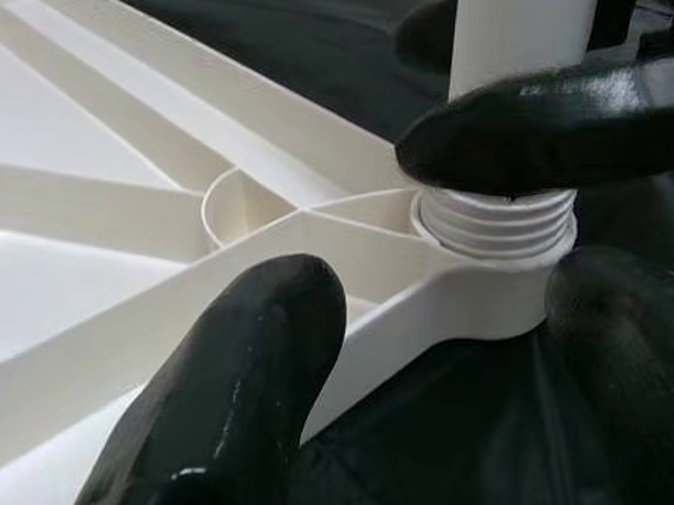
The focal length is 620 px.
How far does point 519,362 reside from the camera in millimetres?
183

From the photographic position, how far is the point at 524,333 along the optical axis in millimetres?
187

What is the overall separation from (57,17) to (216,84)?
18.4 cm

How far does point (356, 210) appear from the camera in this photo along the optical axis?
180 millimetres

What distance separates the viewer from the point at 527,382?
18.0 centimetres

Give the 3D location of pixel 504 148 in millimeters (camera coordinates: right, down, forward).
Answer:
(34, -21, 125)

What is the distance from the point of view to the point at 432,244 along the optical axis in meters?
0.173

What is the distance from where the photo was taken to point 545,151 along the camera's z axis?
0.123 metres

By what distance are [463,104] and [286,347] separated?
75 mm

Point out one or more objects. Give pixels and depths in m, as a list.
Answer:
- threaded collar [496, 224]: 0.162 m

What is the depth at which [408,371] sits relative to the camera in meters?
0.181

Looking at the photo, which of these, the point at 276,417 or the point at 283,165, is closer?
the point at 276,417

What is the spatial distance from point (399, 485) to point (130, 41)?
10.71 inches

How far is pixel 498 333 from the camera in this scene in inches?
7.16

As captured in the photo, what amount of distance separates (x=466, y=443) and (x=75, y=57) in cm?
26.8

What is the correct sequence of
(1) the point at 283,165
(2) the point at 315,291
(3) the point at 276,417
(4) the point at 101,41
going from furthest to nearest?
(4) the point at 101,41, (1) the point at 283,165, (2) the point at 315,291, (3) the point at 276,417

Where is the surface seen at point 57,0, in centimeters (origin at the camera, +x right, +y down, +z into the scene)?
(-17.5, -15.8, 40.1)

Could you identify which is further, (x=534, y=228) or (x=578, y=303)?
(x=534, y=228)
